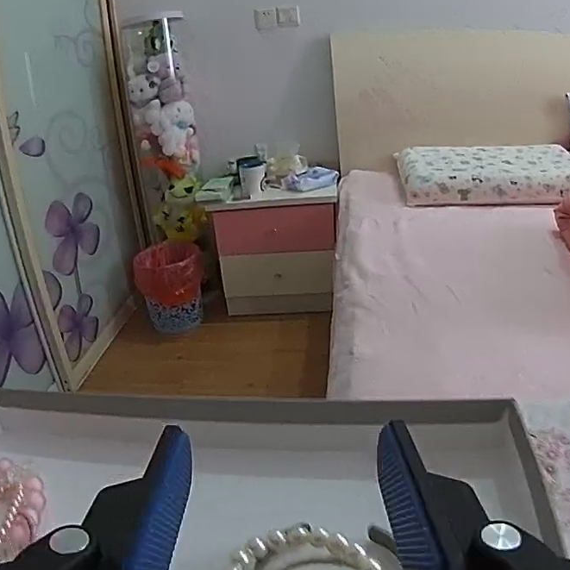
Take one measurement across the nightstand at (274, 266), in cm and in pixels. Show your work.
True size ≈ 46.2 cm
Edge pixels: (270, 189), (277, 312)
Size in the image = sqrt((277 - 270)^2 + (312 - 189)^2) = 123 px
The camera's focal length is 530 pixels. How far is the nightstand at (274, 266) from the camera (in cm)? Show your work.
Distance from the camera = focal length * true size / size in the image = 530 * 46.2 / 123 = 199.1 cm
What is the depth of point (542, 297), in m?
1.044
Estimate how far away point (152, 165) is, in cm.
200.9
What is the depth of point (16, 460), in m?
0.293
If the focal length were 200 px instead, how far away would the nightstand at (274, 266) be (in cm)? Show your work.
Distance from the camera = focal length * true size / size in the image = 200 * 46.2 / 123 = 75.1 cm
